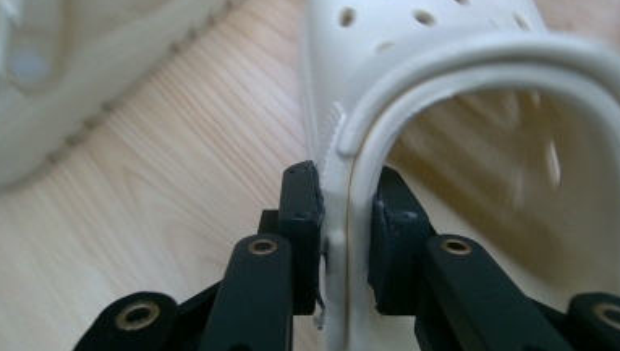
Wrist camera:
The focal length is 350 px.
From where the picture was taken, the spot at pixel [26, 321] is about 7.8 inches away.
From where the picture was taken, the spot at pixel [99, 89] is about 8.6 inches away.
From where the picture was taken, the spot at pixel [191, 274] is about 7.3 inches away.
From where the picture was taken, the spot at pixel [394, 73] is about 3.2 inches away.
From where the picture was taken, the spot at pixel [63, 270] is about 8.0 inches away.
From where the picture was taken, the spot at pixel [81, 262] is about 7.9 inches away.
